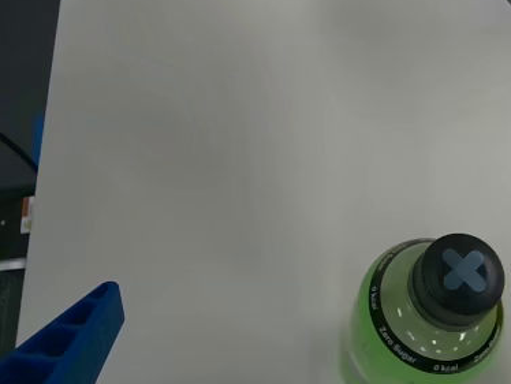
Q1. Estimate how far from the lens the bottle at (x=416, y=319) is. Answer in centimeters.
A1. Maybe 20.5 cm.

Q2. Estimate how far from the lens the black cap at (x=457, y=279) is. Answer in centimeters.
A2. Maybe 18.4 cm.

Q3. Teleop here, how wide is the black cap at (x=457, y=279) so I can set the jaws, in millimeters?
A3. About 34 mm across.

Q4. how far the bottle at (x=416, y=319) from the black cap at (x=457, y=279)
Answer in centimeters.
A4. roughly 3.2 cm

